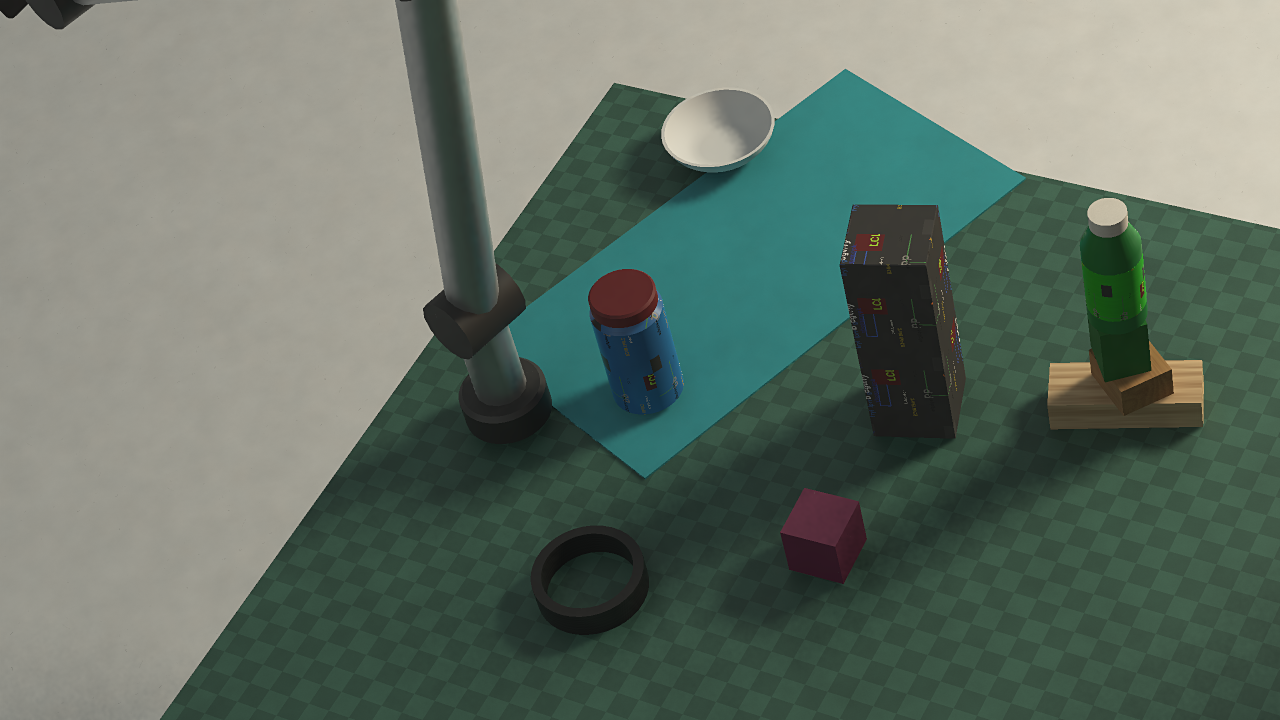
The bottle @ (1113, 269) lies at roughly 7 ft from the camera.
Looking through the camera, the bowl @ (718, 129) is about 9 ft away.
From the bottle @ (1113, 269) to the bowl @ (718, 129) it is 2 ft.
